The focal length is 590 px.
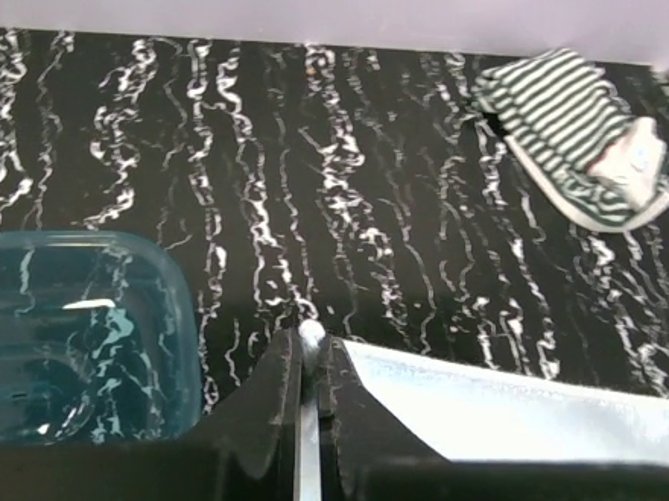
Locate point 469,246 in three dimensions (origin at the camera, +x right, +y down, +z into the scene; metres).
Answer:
(0.165, -0.004, 0.736)

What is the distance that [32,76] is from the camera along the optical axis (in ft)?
2.324

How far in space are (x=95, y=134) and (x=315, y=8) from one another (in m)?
0.334

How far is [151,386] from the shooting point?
56.1 centimetres

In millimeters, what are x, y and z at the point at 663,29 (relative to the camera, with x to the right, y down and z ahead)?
(522, -351, 955)

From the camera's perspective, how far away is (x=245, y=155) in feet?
2.375

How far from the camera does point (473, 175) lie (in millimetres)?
796

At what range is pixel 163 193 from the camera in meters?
0.671

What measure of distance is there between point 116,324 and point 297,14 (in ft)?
1.570

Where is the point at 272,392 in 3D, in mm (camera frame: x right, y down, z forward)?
(-10, 24, 97)

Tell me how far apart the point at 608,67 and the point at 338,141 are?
0.522 metres

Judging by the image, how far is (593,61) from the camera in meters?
0.987

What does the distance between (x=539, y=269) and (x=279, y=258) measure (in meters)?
0.327

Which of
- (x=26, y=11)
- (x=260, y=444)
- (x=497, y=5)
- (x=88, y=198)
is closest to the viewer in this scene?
(x=260, y=444)

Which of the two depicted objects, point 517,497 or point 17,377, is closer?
point 517,497

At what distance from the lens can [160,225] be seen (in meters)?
0.650

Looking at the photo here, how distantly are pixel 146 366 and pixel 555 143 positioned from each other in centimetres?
60.9

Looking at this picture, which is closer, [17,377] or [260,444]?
[260,444]

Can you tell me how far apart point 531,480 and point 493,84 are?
0.883 metres

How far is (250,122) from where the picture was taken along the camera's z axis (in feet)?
2.467

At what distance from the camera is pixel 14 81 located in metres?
0.700

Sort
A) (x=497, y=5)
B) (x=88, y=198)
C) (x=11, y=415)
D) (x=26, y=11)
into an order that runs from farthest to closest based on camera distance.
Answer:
(x=497, y=5)
(x=26, y=11)
(x=88, y=198)
(x=11, y=415)

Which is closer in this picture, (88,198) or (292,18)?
(88,198)
